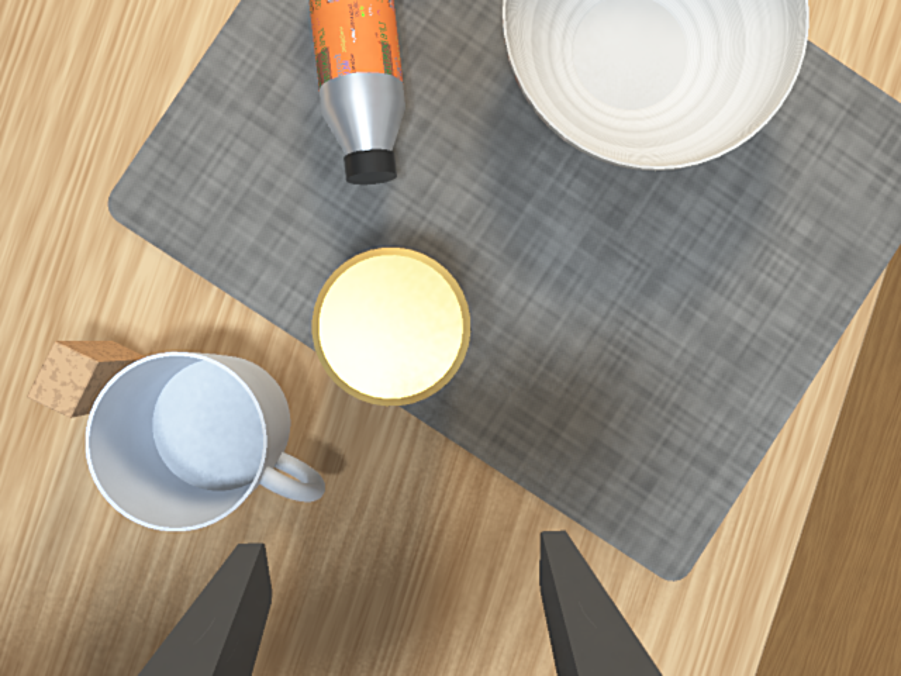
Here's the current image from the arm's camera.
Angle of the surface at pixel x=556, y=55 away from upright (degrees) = 60
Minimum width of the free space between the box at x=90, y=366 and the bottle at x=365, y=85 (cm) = 16.1
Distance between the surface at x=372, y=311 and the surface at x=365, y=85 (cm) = 14.2
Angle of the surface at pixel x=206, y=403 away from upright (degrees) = 90
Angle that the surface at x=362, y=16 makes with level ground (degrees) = 15
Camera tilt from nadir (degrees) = 2
